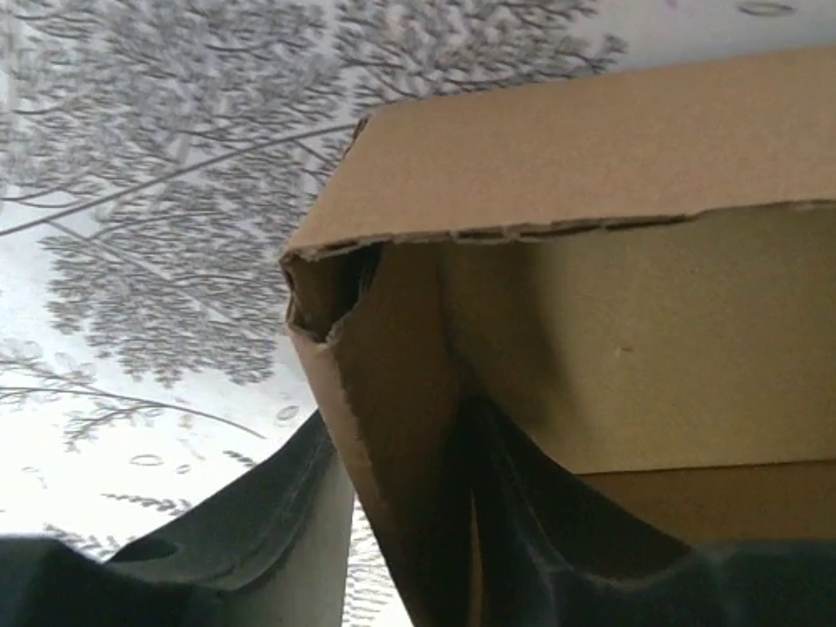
Query: Which way should the box at <760, 266> slide to get farther from the centre of the photo, left or right?
Result: right
Query: If the left and right halves of the photo were swapped, would the part of the cloth at <65, 88> end up in the right half?
Result: yes
Query: Would the right arm have the shorter reach to the box at <760, 266>, if arms stood at the photo's left and right edges?
Result: yes
